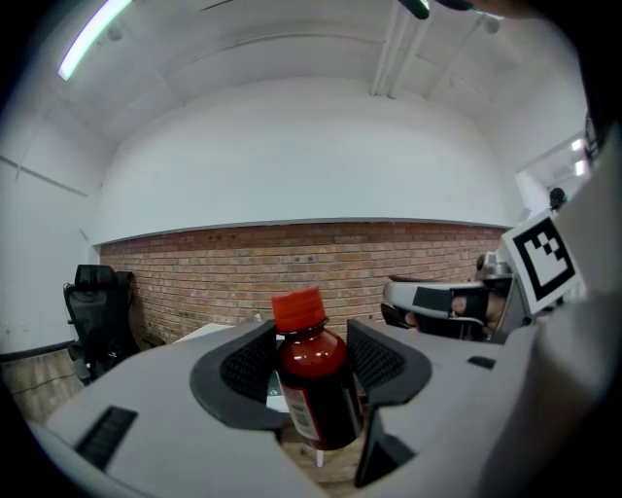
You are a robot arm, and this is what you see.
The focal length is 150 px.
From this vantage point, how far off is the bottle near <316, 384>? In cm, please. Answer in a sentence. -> The bottle near <316, 384> lies at roughly 8.6 cm from the camera.
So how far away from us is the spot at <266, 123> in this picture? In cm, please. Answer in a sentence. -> In this image, the depth of the spot at <266, 123> is roughly 92.6 cm.
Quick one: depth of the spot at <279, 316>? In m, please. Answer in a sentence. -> The range from the camera to the spot at <279, 316> is 0.100 m.
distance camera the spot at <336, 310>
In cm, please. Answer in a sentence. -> From the viewpoint of this photo, the spot at <336, 310> is 90.7 cm away.
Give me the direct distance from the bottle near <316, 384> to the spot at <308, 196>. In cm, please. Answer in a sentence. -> The actual distance between the bottle near <316, 384> and the spot at <308, 196> is close to 86.8 cm.
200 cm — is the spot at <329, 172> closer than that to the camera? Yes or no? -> Yes.
